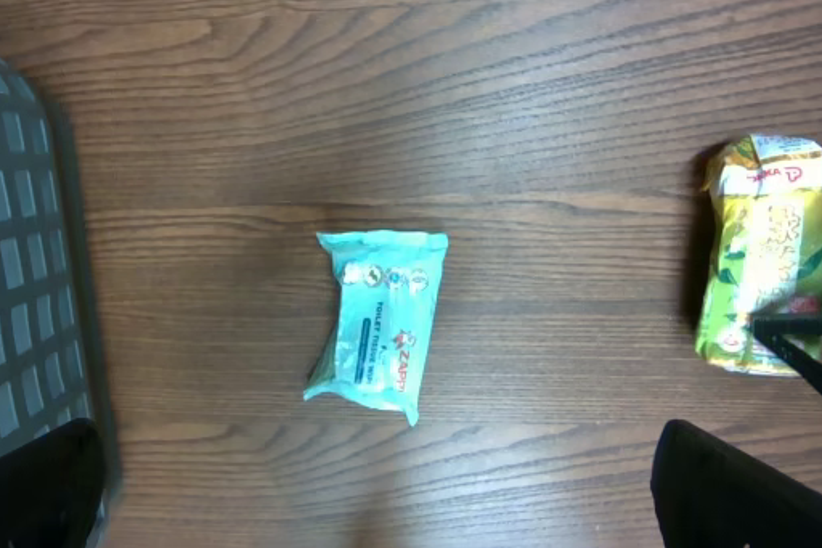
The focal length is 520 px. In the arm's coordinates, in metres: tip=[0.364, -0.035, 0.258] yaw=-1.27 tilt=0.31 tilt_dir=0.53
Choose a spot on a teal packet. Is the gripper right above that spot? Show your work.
Teal packet: at (387, 262)
Where the gripper would land: (397, 256)
Gap right in the picture ≈ -0.007 m
Gap up in the picture ≈ -0.004 m
Picture right, in the arm's axes = (cos(yaw), sin(yaw)) = (cos(-1.27), sin(-1.27)) = (0.296, -0.955)
Picture up, in the arm's axes = (-sin(yaw), cos(yaw)) = (0.955, 0.296)
Move = gap right × picture right + gap up × picture up = -0.007 × (0.296, -0.955) + (-0.004) × (0.955, 0.296) = (-0.006, 0.006) m
Goal = tip + move = (0.364, -0.035) + (-0.006, 0.006) = (0.358, -0.029) m
Distance to move = √((-0.006)² + 0.006²) = 0.008 m
Lined up (within 0.02 m)? 0.008 < 0.02, so yes
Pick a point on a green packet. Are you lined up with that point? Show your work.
Green packet: at (765, 185)
Where the gripper would land: (397, 256)
Gap right in the picture ≈ 0.211 m
Gap up in the picture ≈ 0.050 m
Picture right, in the arm's axes = (cos(yaw), sin(yaw)) = (cos(-1.27), sin(-1.27)) = (0.296, -0.955)
Picture up, in the arm's axes = (-sin(yaw), cos(yaw)) = (0.955, 0.296)
Move = gap right × picture right + gap up × picture up = 0.211 × (0.296, -0.955) + 0.050 × (0.955, 0.296) = (0.110, -0.187) m
Goal = tip + move = (0.364, -0.035) + (0.110, -0.187) = (0.474, -0.222) m
Distance to move = √(0.110² + (-0.187)²) = 0.217 m
Lined up (within 0.02 m)? 0.217 ≥ 0.02, so no
